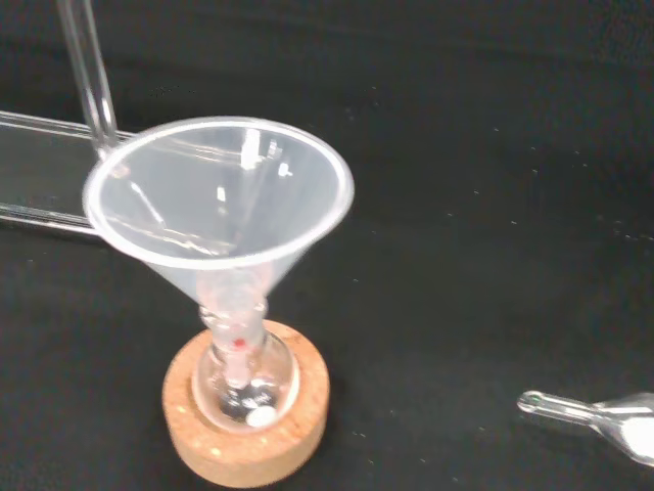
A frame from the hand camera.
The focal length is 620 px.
How far do you reckon the point at column 595, row 291 is from the weighing funnel at column 603, row 417? Round it.
10 cm.
Would you say the point at column 100, row 291 sits under 24 cm away from the camera?
No.
What's the depth of the weighing funnel at column 603, row 417 in this frame? Round it.
33 cm.
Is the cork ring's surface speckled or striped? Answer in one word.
Speckled
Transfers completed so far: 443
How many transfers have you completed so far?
I have completed 443 transfers so far.
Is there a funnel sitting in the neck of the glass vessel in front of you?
Yes, there is.
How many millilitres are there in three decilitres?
There are 300 millilitres in three decilitres.
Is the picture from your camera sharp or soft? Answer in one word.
Soft
What's the camera's distance to the point at column 595, row 291? Round it.
40 cm.
